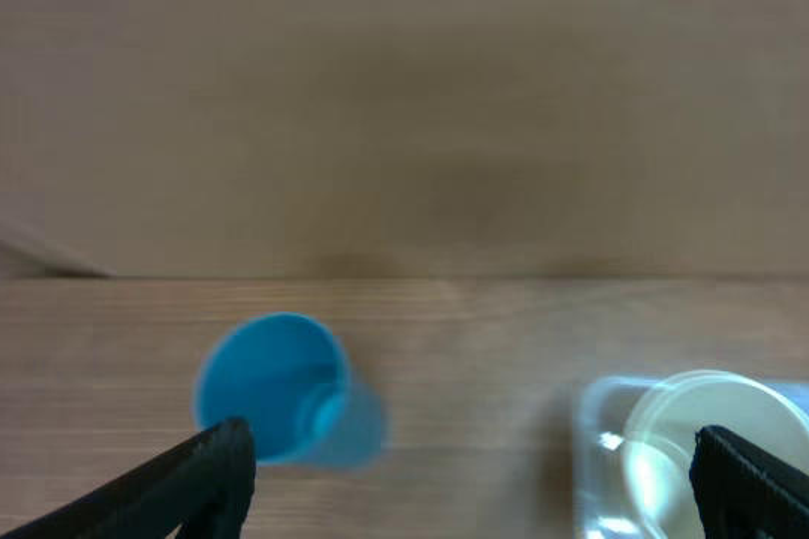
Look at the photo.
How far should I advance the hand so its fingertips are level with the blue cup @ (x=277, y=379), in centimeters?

About 21.7 centimeters along the axis.

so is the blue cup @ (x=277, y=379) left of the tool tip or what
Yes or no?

Yes.

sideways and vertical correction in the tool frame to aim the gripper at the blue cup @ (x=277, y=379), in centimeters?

It's 14.8 centimeters left and 15.8 centimeters down.

